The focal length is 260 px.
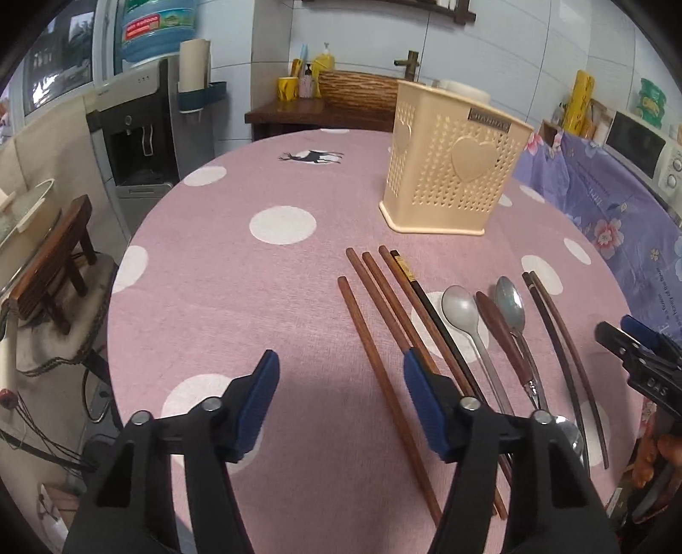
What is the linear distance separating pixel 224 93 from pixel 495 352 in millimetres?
965

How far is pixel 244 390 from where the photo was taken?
3.20 inches

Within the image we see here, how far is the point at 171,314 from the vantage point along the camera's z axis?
7.07 inches

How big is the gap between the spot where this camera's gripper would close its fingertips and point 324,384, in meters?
0.043

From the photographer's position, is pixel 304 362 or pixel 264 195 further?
pixel 264 195

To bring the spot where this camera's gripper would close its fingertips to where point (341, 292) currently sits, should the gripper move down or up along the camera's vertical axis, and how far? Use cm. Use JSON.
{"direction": "up", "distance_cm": 3.0}

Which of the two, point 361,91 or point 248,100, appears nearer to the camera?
point 361,91

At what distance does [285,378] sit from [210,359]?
0.183ft

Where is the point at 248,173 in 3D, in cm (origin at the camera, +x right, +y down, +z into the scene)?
(-13.9, -16.8, 34.8)

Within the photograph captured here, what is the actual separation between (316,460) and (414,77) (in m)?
1.326

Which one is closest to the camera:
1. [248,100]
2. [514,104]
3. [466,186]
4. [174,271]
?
[174,271]

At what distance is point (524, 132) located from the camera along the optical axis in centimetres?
18.6

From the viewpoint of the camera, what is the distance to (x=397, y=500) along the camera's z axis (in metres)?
0.112

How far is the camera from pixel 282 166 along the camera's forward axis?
0.368m

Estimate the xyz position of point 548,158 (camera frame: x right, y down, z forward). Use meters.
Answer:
(0.723, -0.447, 0.616)

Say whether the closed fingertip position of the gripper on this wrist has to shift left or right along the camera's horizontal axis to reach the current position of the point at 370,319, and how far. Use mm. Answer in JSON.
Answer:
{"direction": "right", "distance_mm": 22}

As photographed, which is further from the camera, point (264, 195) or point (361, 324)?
point (264, 195)

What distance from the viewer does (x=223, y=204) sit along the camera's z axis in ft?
0.942

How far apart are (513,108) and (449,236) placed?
4.050 ft

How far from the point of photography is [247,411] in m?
0.073

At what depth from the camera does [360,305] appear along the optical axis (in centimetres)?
20.7

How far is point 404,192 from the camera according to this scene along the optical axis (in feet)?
0.807

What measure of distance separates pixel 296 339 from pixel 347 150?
39.2cm

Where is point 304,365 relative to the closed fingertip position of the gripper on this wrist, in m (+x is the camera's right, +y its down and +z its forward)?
(-0.024, 0.018, 0.038)

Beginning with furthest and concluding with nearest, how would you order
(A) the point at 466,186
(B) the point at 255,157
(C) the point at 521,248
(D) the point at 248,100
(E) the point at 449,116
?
1. (D) the point at 248,100
2. (B) the point at 255,157
3. (C) the point at 521,248
4. (A) the point at 466,186
5. (E) the point at 449,116

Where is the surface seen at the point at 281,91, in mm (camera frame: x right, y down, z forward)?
(-248, -802, 840)

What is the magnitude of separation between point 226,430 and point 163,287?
0.187 m
